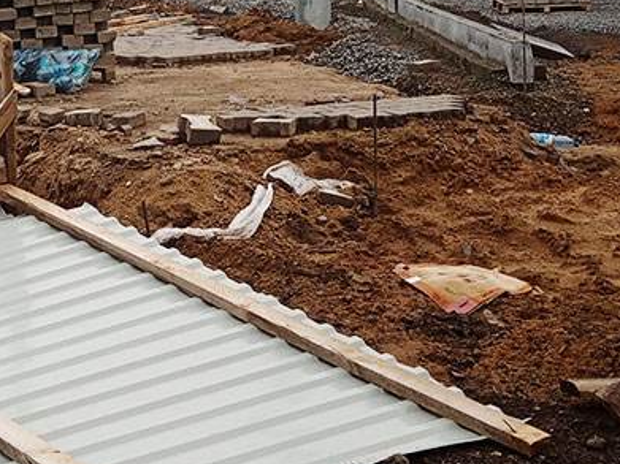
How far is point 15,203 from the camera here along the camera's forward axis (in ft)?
26.7

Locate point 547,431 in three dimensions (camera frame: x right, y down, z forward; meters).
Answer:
(0.89, 0.75, 5.68)

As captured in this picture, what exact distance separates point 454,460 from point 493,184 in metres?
4.69

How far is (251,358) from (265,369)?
0.42ft

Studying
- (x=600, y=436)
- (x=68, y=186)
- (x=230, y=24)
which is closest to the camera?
(x=600, y=436)

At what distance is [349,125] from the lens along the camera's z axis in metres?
10.4

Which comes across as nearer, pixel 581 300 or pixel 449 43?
pixel 581 300

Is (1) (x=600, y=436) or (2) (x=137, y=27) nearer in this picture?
(1) (x=600, y=436)

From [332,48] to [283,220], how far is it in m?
9.58

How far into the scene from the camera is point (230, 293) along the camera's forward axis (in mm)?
6699

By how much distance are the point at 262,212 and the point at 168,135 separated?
2.22 meters

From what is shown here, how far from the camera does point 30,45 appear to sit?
1417cm

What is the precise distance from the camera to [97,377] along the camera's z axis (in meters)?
6.00

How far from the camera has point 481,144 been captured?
410 inches

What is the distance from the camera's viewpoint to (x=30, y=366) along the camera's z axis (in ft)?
20.0

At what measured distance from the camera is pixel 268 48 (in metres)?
18.2

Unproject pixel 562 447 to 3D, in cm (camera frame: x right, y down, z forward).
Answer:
(91, 79, 551)

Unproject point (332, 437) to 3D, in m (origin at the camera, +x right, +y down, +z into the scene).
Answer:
(0.08, 0.77, 5.50)

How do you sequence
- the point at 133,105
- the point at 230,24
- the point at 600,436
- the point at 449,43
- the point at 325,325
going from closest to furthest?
the point at 600,436 → the point at 325,325 → the point at 133,105 → the point at 449,43 → the point at 230,24

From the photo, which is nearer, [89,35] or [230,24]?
[89,35]

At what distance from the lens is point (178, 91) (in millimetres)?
13693

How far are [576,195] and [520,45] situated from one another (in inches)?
144

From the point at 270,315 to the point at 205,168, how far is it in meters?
2.68
